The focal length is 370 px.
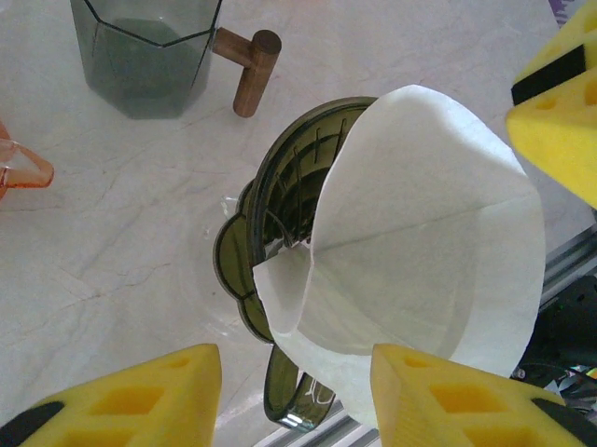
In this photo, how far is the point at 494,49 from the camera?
1.535 ft

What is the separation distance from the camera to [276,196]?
125 millimetres

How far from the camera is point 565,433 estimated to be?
0.05 meters

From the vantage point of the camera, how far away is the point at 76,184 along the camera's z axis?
10.19 inches

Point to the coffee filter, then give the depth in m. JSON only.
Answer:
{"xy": [429, 251], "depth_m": 0.143}

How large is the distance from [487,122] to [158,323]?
0.42 metres

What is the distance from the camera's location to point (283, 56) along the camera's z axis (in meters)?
0.34

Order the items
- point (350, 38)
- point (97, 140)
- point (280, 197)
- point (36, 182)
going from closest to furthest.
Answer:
point (280, 197)
point (36, 182)
point (97, 140)
point (350, 38)

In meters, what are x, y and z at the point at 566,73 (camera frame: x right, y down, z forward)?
(0.084, -0.047, 0.111)

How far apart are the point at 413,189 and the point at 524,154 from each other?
37mm

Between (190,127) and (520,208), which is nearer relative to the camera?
(520,208)

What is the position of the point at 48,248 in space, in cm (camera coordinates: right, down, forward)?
(-16.6, 1.6, 24.6)

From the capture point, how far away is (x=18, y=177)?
0.22 meters

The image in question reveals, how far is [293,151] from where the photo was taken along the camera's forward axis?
125mm

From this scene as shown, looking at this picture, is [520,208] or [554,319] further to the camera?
[554,319]

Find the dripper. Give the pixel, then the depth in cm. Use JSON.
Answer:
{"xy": [280, 185], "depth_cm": 12.6}

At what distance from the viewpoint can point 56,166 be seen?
0.838ft

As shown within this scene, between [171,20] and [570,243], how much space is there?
52.1 centimetres
